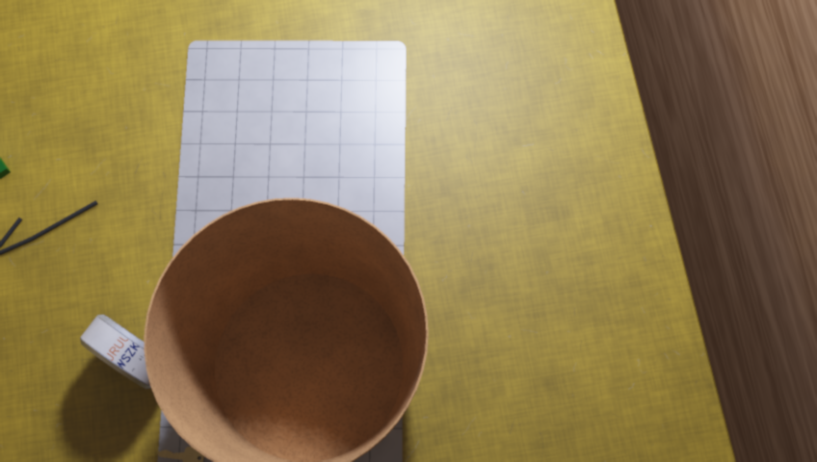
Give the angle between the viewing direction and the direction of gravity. About 16 deg.
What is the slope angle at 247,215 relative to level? About 87 deg.
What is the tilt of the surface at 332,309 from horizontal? About 0 deg.
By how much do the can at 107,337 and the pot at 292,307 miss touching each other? About 3 cm.
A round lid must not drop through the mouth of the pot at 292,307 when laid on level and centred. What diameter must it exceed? About 23 cm.
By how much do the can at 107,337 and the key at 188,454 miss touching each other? About 6 cm.
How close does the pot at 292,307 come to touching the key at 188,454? About 4 cm.
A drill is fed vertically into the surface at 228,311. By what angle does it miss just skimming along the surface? About 10 deg.
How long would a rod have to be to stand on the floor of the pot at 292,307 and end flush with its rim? About 19 cm.
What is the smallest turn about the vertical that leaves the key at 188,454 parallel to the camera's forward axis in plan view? About 81 deg.
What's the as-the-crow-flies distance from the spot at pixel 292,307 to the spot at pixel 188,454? About 18 cm.
